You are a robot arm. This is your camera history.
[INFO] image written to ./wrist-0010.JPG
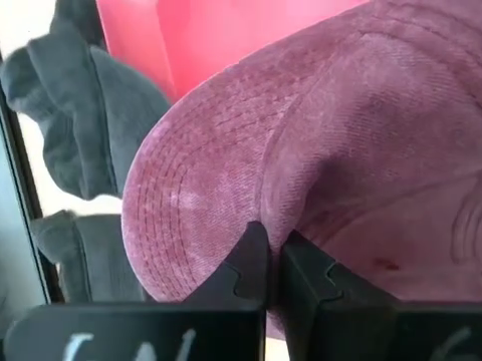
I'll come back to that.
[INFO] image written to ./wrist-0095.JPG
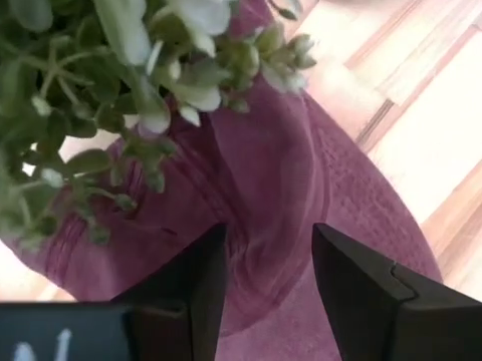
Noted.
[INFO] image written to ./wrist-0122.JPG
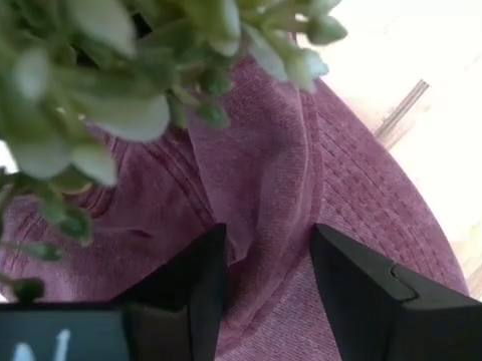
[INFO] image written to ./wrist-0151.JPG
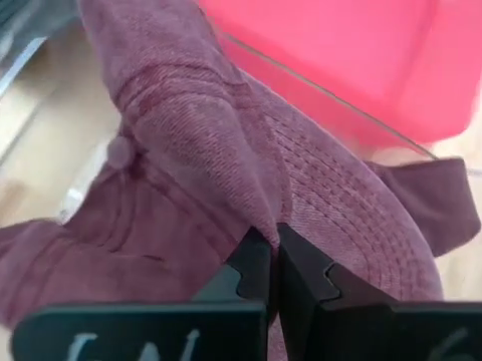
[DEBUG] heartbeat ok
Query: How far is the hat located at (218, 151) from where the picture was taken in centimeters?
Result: 10.1
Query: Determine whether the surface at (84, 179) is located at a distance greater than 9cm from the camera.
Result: Yes.
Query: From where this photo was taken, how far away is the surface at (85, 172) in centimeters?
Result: 21.8
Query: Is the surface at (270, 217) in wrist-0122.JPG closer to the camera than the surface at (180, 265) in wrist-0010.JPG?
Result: Yes.
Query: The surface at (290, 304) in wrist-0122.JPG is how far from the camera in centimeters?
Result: 13.2
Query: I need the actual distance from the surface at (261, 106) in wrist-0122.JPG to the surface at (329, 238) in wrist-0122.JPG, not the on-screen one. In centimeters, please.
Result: 5.4
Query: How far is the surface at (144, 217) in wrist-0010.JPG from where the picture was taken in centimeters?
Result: 13.8
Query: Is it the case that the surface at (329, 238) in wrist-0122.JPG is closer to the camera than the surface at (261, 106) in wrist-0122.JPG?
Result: Yes.
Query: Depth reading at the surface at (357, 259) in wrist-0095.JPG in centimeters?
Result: 7.5
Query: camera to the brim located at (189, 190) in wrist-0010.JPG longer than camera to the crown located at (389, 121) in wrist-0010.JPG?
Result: Yes.
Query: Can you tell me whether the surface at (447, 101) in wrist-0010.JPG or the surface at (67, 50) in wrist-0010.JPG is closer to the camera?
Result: surface at (447, 101) in wrist-0010.JPG
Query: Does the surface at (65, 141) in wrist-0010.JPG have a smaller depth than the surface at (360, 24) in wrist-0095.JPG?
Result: No.
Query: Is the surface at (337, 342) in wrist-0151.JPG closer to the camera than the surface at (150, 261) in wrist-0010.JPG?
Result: Yes.
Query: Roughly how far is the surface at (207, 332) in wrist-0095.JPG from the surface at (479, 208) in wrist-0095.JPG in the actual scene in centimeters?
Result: 15.9
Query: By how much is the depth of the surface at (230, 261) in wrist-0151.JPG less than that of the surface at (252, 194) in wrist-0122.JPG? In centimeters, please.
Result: 4.9
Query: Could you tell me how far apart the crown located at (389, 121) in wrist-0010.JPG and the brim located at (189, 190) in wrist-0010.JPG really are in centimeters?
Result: 7.9
